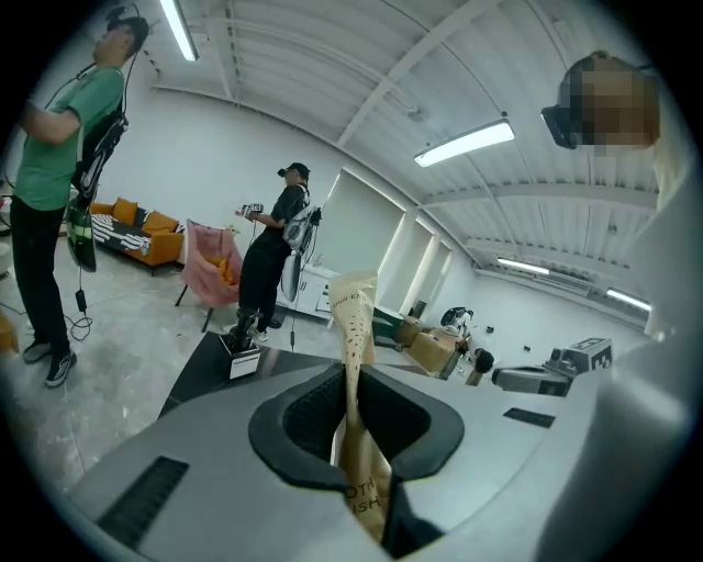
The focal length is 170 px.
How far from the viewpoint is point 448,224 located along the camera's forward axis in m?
3.587

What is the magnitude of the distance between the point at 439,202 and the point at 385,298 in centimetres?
235.3

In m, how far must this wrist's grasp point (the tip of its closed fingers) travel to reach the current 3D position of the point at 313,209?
1.464

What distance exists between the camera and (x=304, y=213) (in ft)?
4.249

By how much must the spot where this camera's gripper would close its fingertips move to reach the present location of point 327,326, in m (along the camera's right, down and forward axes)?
(-0.418, 0.715, 2.562)

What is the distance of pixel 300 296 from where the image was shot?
93.00 inches

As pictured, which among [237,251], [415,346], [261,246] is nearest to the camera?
[261,246]

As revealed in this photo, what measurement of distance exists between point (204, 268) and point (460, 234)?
16.508 feet

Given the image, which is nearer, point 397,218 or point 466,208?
point 466,208

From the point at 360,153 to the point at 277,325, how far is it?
120.61 inches

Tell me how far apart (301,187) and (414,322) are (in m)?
3.106

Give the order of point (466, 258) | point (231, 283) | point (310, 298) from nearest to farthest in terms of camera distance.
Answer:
point (231, 283) < point (310, 298) < point (466, 258)

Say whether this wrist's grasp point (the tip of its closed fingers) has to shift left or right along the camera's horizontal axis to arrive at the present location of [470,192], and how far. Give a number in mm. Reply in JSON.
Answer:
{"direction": "right", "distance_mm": 1926}

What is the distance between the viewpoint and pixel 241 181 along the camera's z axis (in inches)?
83.69

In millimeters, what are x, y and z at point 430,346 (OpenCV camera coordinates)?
(1387, 1187, 2702)

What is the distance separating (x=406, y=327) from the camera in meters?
3.199

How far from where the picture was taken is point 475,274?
4846 mm

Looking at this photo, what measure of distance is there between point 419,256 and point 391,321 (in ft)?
6.223

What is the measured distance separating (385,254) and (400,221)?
0.836 metres

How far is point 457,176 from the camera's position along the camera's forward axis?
6.856 ft

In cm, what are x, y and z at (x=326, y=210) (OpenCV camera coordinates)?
(-47.1, -128.1, 286.3)

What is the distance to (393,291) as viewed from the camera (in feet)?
12.735

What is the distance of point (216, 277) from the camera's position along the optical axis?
1219 millimetres

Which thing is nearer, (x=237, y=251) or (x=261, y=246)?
(x=261, y=246)

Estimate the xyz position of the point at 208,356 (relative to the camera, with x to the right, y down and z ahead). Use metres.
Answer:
(-0.314, 0.165, 0.273)

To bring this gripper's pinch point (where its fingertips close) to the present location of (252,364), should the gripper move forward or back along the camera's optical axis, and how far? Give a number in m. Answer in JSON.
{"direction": "forward", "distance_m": 0.175}
